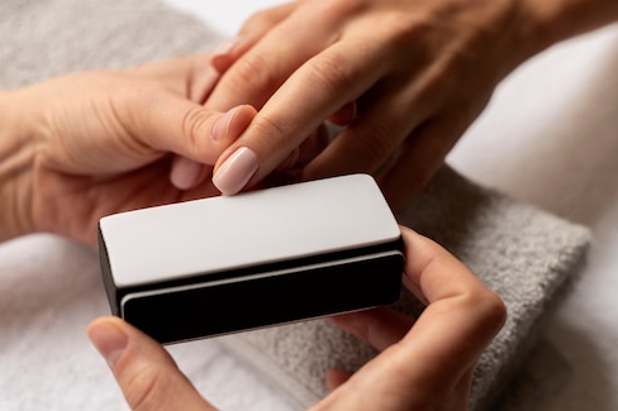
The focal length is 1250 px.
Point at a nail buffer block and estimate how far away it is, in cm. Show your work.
Location: (251, 258)
Opposite edges: (104, 278), (400, 238)
Span in pixels = sqrt((400 - 104)**2 + (278 - 238)**2) = 299 px
True span ~ 9.2 cm
Distance = focal length * true span / span in pixels = 1250 * 9.2 / 299 = 38.5 cm
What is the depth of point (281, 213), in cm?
39.2
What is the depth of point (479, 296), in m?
0.375
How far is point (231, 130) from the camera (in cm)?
41.5
